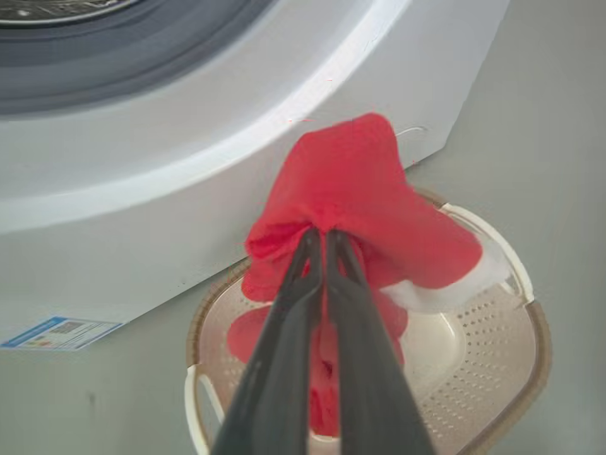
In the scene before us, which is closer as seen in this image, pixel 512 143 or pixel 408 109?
pixel 408 109

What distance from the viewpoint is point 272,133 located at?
0.926ft

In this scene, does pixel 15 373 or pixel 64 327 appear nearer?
pixel 64 327

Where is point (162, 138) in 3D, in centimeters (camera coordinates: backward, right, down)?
(-24.6, -10.8, -6.9)

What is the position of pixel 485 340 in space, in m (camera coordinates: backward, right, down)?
(-0.357, 0.219, 0.137)

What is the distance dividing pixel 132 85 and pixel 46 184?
0.103 metres

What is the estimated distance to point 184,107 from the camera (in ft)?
0.762

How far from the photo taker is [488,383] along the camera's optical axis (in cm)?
32.1

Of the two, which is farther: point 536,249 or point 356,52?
point 536,249

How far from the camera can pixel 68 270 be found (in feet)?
0.987

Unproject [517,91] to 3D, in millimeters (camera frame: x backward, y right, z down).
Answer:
(-543, 406, -258)

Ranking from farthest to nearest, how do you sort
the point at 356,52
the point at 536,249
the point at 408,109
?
the point at 536,249 → the point at 408,109 → the point at 356,52

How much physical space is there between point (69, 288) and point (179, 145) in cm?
19.6

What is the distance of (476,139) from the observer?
0.520m

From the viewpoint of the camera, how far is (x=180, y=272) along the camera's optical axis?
398mm

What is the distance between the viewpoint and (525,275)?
0.912ft

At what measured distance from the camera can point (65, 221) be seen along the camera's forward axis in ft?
0.818

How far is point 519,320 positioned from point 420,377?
15.2cm

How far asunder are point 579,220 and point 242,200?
0.493 metres

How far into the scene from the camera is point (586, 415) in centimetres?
34.3

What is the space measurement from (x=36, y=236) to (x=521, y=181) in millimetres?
607

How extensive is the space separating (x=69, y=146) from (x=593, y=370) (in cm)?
59.8

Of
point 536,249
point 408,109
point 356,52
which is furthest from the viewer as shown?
point 536,249
